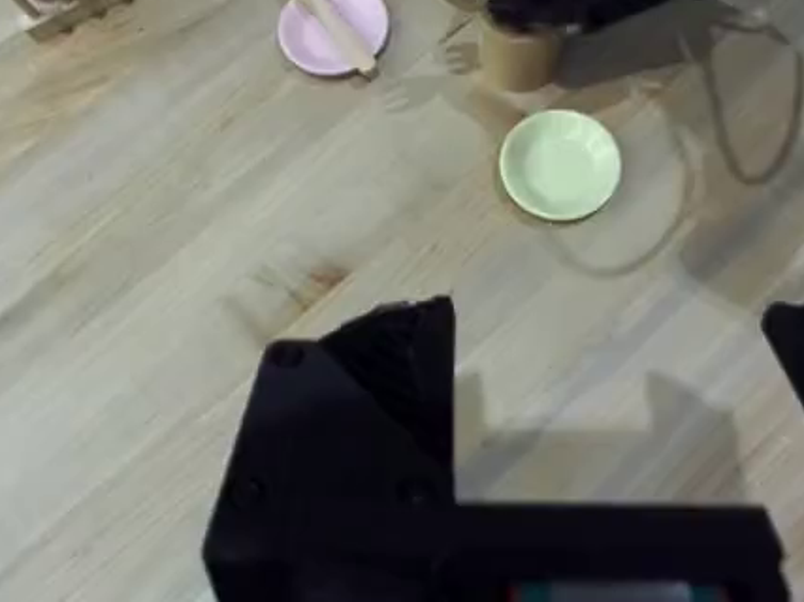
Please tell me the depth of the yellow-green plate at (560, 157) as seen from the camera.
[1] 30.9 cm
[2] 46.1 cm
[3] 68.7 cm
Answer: 2
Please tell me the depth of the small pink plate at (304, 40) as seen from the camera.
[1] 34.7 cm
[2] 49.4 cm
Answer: 2
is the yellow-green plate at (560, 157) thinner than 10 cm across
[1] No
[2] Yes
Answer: 2
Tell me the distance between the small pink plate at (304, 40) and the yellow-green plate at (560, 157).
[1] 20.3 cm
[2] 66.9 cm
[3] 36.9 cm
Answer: 1
